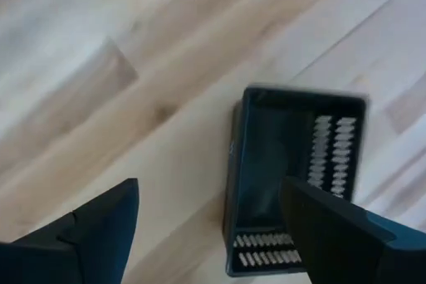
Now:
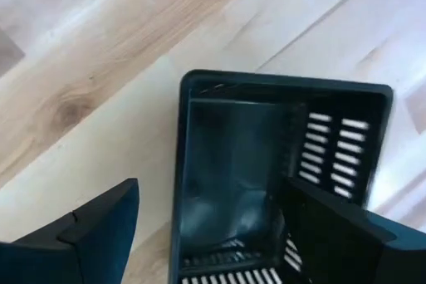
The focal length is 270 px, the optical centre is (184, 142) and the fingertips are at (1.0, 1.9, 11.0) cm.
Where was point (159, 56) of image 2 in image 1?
[218, 78]
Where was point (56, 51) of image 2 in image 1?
[158, 75]
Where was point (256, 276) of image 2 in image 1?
[281, 238]
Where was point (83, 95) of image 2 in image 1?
[170, 103]
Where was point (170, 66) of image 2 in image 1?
[225, 84]
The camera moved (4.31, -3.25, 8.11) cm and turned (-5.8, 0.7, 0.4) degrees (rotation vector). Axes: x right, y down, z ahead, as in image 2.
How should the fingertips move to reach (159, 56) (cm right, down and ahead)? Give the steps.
Same point in image 1: (218, 78)
Lens distortion: small
Corrected for the turn = (218, 78) rotated by (5.8, -0.7, -0.4) degrees = (215, 48)
Parallax in x = 215 - 159 = 56 px
Pixels from centre = 215 - 184 = 31 px
Depth = (focal length * move right - pixels from centre * move ahead) / parallax = (270 * 4.31 - 31 * 8.11) / 56 = (1163.7 - 251.41) / 56 = 912.29 / 56 = 16.3 cm
Right of the camera = (x - centre x) * depth / focal length = (159 - 184) * 16.3 / 270 = -1.5 cm
Down from the camera = (y - centre y) * depth / focal length = (56 - 142) * 16.3 / 270 = -5.2 cm
Offset = (right, down, depth) - fingertips = (-1.5, -5.2, 16.3) - (1.0, 1.9, 11.0) = (-2.5, -7.1, 5.3) cm
Would the fingertips close on that exact spot? no
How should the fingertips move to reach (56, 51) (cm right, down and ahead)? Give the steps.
Same point in image 1: (158, 75)
Lens distortion: small
Corrected for the turn = (158, 75) rotated by (5.8, -0.7, -0.4) degrees = (153, 45)
Parallax in x = 153 - 56 = 97 px
Pixels from centre = 153 - 184 = -31 px
Depth = (focal length * move right - pixels from centre * move ahead) / parallax = (270 * 4.31 - (-31) * 8.11) / 97 = (1163.7 - (-251.41)) / 97 = 1415.11 / 97 = 14.6 cm
Right of the camera = (x - centre x) * depth / focal length = (56 - 184) * 14.6 / 270 = -6.9 cm
Down from the camera = (y - centre y) * depth / focal length = (51 - 142) * 14.6 / 270 = -4.9 cm
Offset = (right, down, depth) - fingertips = (-6.9, -4.9, 14.6) - (1.0, 1.9, 11.0) = (-7.9, -6.8, 3.6) cm
Would the fingertips close on that exact spot? no
